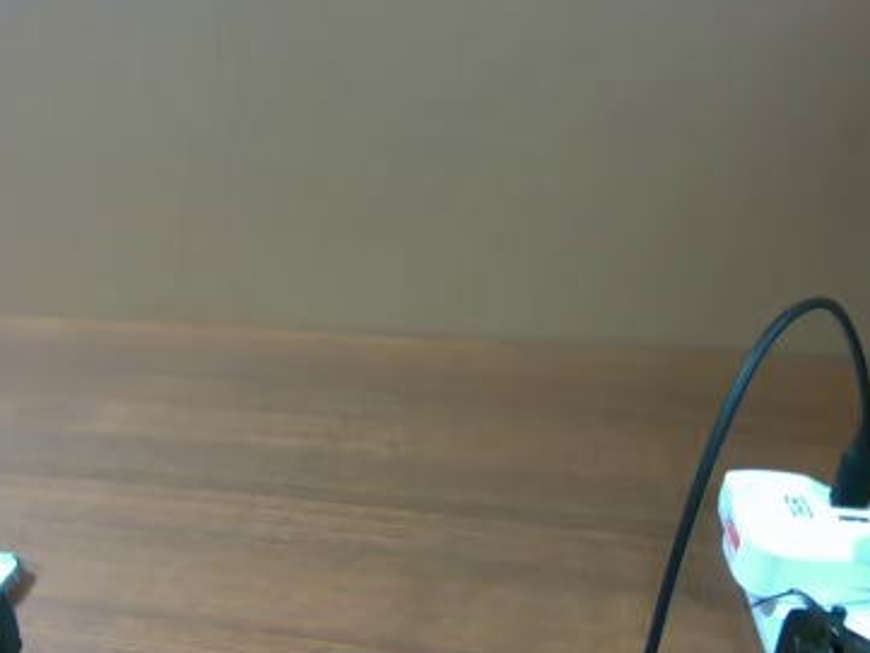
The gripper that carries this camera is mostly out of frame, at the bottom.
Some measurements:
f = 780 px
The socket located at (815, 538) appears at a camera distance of 323 mm.
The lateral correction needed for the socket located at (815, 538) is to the right.
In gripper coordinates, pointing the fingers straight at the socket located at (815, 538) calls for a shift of 173 mm to the right and 131 mm down.
